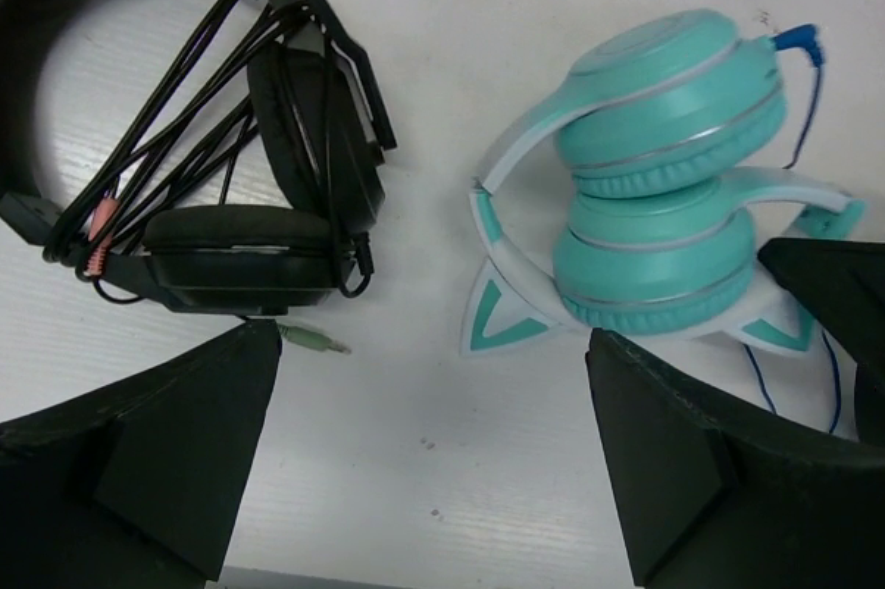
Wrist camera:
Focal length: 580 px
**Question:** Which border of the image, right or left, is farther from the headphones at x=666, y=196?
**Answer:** left

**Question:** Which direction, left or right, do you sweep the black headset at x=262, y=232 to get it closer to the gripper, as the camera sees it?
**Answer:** right

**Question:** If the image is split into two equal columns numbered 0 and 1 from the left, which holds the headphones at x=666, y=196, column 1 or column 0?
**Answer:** column 1

